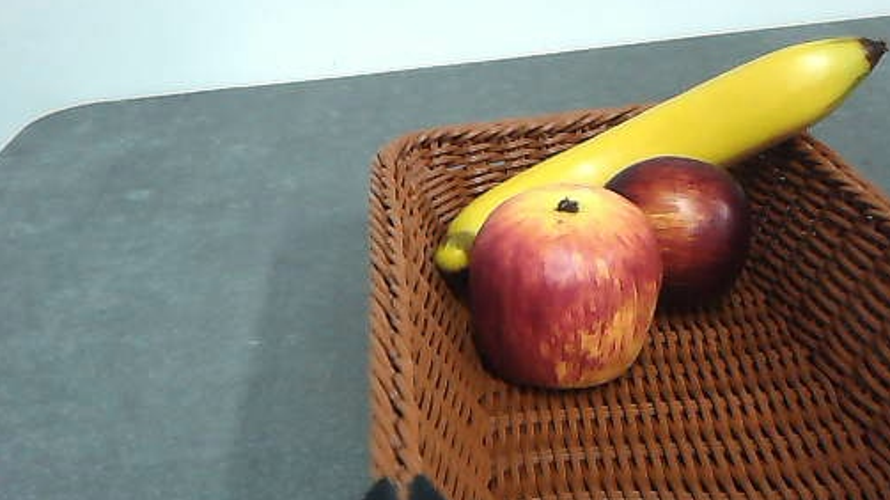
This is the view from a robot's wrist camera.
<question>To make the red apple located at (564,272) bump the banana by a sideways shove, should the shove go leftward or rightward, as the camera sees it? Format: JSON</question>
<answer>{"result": "rightward"}</answer>
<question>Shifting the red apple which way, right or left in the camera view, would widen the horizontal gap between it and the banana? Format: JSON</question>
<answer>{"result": "left"}</answer>
